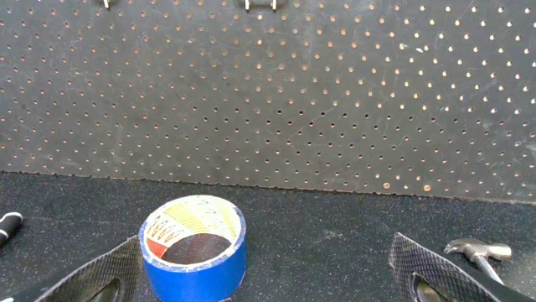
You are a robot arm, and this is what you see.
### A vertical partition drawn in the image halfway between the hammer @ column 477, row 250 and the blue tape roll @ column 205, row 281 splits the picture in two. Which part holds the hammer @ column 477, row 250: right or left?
right

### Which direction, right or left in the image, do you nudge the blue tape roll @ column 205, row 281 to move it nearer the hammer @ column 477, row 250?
right

